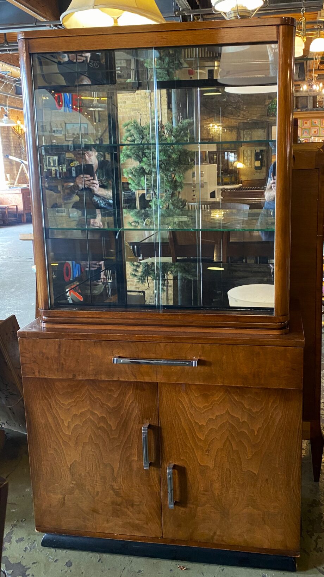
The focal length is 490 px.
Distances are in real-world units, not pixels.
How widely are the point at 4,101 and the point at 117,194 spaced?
1308 cm

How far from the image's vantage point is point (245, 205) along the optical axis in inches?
65.5

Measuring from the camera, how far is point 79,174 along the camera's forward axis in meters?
1.77

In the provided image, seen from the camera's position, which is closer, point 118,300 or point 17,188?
point 118,300

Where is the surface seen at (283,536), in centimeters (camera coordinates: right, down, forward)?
(43, 87, 171)

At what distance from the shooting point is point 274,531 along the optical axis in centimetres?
172

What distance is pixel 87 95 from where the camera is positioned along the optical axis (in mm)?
1730

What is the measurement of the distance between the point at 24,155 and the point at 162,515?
579 inches

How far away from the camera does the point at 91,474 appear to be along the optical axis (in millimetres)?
1825

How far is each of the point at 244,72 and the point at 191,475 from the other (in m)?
1.38

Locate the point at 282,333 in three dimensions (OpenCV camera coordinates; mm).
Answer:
(399, 150, 1609)

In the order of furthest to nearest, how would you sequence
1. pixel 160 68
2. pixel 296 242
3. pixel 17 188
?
pixel 17 188 > pixel 296 242 > pixel 160 68

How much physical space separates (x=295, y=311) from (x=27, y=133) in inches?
46.2

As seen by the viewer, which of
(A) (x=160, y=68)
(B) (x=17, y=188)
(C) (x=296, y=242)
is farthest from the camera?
(B) (x=17, y=188)

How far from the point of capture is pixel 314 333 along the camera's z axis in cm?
212

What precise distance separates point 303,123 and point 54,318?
1105 centimetres

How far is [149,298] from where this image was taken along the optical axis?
1790 millimetres

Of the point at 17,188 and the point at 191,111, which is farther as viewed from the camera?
the point at 17,188

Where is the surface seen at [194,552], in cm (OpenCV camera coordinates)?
(12, 99, 183)

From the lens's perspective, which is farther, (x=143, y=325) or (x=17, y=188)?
(x=17, y=188)

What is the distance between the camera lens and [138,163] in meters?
1.73

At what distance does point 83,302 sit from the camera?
71.3 inches

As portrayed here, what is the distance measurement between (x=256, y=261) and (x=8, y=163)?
13.9 metres
